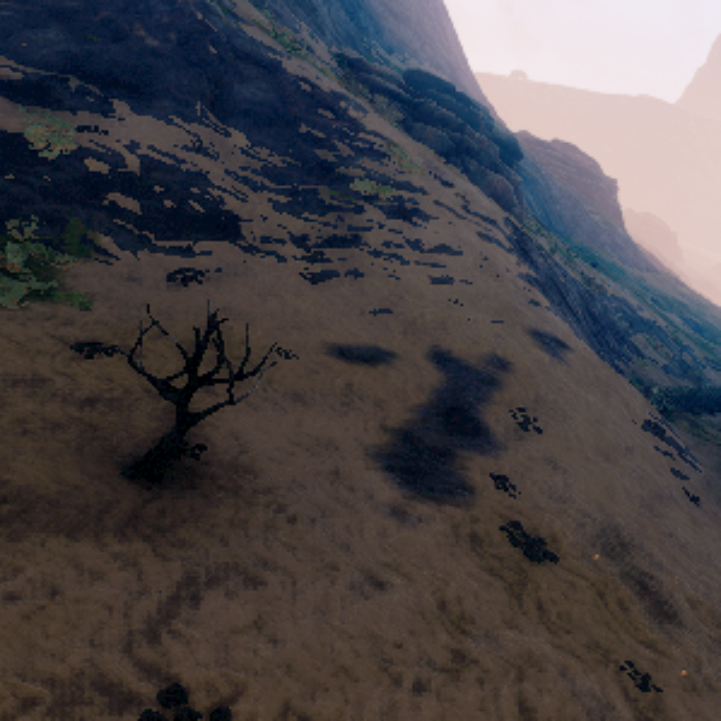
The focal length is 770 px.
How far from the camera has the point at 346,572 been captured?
7.97 m

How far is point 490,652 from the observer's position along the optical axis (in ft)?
24.5

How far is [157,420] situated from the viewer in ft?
33.1

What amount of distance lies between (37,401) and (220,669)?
4702 mm

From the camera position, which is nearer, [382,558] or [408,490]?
[382,558]

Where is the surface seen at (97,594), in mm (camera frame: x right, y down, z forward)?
(-1991, 1793, 6390)

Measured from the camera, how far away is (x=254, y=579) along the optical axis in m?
7.34

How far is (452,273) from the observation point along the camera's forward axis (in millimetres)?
18998

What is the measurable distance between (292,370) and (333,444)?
2.41 meters

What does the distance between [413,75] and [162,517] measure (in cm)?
3820

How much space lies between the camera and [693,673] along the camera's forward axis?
8325 mm

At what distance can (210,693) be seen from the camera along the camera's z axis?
5739mm

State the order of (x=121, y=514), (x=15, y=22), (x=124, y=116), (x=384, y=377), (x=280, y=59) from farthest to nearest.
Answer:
(x=280, y=59)
(x=15, y=22)
(x=124, y=116)
(x=384, y=377)
(x=121, y=514)

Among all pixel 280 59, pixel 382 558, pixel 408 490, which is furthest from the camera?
pixel 280 59

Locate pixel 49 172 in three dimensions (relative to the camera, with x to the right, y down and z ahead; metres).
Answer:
(-6.21, -3.88, 16.38)

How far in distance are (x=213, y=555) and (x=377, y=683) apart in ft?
6.51

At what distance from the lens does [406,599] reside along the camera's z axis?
7.85m

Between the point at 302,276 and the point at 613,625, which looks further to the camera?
the point at 302,276

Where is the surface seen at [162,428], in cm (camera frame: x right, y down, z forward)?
(-236, 80, 990)

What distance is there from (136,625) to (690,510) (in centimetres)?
1083

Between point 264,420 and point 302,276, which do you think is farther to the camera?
point 302,276

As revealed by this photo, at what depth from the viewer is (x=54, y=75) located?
19.9 meters

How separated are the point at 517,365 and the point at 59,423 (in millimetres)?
9715
